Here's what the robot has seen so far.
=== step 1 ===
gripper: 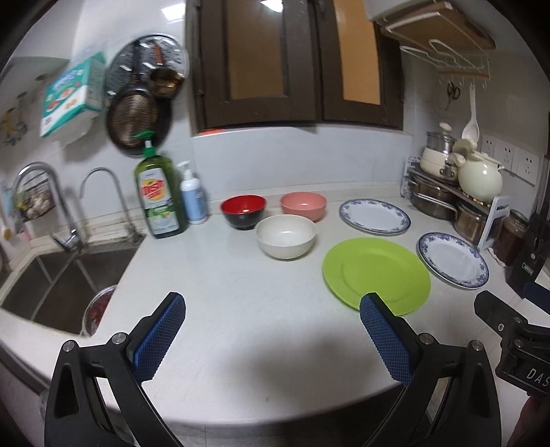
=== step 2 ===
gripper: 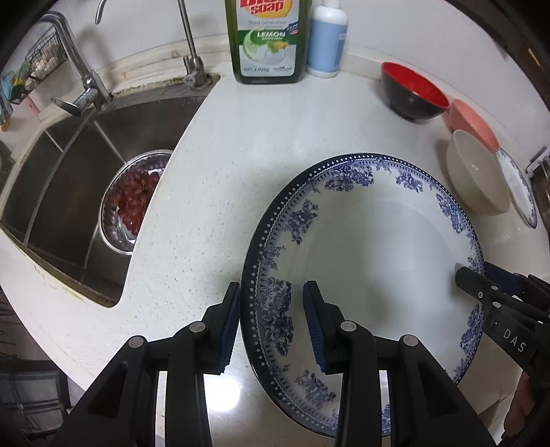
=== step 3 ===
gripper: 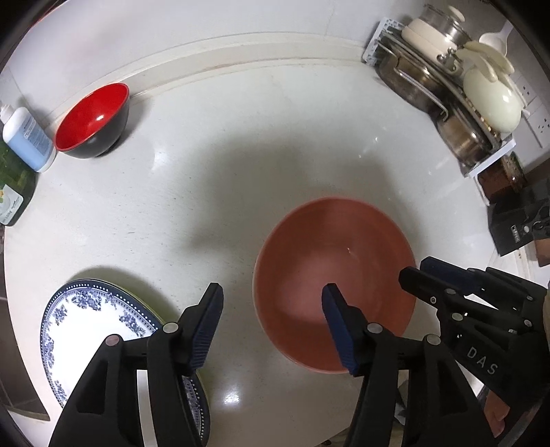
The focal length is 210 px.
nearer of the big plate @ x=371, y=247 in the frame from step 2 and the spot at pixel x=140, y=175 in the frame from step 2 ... The big plate @ x=371, y=247 in the frame from step 2
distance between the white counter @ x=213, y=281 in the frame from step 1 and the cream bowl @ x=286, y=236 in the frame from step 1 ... 7.4 in
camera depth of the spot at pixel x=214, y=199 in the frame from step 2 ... 7.1 in
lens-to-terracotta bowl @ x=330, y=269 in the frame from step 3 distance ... 7.2 in
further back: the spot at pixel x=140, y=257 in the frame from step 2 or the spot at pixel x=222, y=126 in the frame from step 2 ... The spot at pixel x=222, y=126 in the frame from step 2
